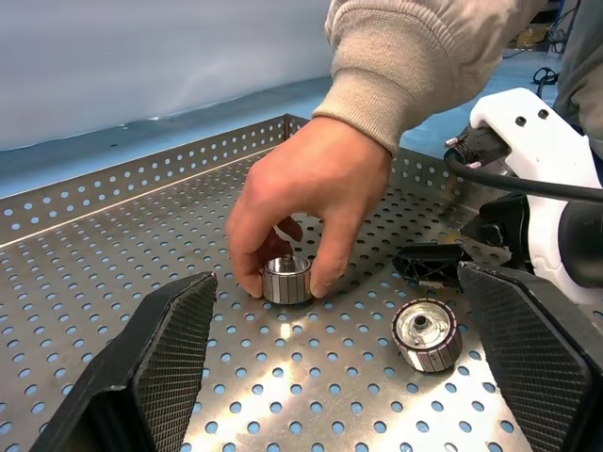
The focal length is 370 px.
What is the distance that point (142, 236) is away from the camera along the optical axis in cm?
33.1

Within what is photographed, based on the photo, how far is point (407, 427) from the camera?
0.190 meters

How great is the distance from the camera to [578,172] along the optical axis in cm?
17.8

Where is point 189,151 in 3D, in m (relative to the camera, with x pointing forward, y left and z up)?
(0.417, 0.124, 0.086)

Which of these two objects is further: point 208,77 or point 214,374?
point 208,77

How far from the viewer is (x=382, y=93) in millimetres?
221

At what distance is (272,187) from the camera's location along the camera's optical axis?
0.720ft

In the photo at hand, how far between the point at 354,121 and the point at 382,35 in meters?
0.053

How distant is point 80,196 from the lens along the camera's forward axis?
352 millimetres

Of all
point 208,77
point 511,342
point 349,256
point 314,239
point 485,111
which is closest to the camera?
point 511,342

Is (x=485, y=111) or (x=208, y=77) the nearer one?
(x=485, y=111)

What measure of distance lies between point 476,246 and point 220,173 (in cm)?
28.2

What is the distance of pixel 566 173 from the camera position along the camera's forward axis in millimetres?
178

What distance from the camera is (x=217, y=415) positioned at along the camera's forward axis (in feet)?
0.644

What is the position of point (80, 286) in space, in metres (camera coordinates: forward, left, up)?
(0.277, 0.165, -0.045)

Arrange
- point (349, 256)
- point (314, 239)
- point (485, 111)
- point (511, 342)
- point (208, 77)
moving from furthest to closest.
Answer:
point (208, 77) > point (314, 239) > point (349, 256) > point (485, 111) > point (511, 342)

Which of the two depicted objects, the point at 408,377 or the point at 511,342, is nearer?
the point at 511,342

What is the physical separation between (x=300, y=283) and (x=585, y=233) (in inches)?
6.24

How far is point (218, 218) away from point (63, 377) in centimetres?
17.9

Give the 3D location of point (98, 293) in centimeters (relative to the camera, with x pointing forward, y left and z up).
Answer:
(27.1, 14.9, -4.9)

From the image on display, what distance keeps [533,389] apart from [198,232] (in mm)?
300

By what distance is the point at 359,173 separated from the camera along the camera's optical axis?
223mm

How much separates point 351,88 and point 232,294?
0.534ft
